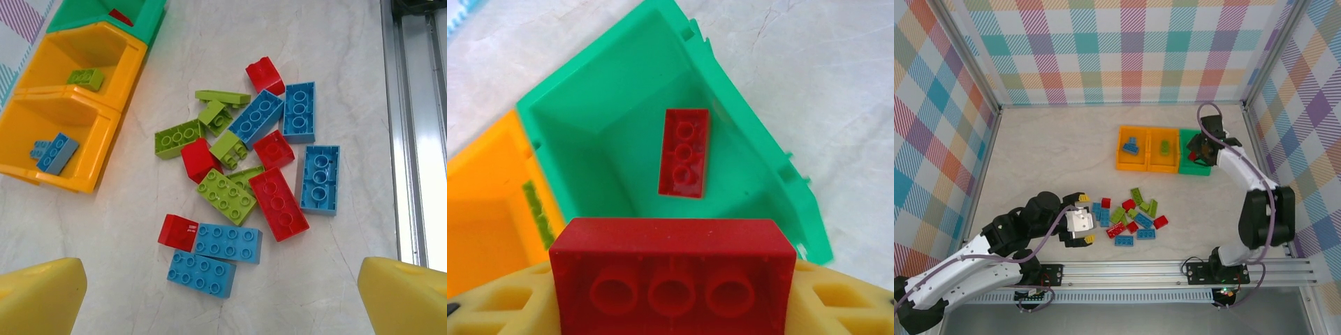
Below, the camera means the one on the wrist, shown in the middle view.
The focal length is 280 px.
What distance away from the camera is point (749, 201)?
201 millimetres

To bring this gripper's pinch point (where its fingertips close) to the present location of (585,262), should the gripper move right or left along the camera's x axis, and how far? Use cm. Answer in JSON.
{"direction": "left", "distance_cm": 2.2}

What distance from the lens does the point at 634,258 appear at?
67 millimetres

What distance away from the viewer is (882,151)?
0.181 meters

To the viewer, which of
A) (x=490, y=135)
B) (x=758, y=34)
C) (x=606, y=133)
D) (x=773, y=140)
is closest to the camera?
(x=773, y=140)

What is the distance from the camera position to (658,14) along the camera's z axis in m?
0.156

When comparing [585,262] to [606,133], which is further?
[606,133]

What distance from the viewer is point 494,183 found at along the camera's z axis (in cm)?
23.2

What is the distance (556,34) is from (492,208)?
0.182m

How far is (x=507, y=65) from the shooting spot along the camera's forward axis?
292mm

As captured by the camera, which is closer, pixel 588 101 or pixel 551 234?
pixel 588 101

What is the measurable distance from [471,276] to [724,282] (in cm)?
22.4

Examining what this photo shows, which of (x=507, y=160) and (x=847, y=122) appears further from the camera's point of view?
(x=507, y=160)

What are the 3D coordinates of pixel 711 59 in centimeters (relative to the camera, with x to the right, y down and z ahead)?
(2.3, -5.6, 14.1)

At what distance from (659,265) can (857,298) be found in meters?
0.046

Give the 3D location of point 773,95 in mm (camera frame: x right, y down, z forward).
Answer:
(80, -54, 205)

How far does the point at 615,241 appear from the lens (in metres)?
0.071

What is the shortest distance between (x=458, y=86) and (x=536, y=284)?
0.344 meters

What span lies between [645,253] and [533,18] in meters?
0.314

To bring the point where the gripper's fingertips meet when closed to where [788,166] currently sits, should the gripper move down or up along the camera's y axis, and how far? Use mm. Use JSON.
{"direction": "up", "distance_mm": 36}

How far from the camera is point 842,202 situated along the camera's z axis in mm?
186

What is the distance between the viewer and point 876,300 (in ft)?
0.198

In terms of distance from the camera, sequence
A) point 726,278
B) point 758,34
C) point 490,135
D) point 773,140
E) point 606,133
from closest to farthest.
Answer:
point 726,278
point 773,140
point 490,135
point 758,34
point 606,133

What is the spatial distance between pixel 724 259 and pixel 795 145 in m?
0.157

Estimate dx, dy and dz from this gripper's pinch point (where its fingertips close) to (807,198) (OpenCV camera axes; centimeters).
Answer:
(6.2, -2.2, 3.0)

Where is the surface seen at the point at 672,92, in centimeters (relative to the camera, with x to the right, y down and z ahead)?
(0.4, -6.3, 22.6)

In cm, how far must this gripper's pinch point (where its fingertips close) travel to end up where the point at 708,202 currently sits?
12.2
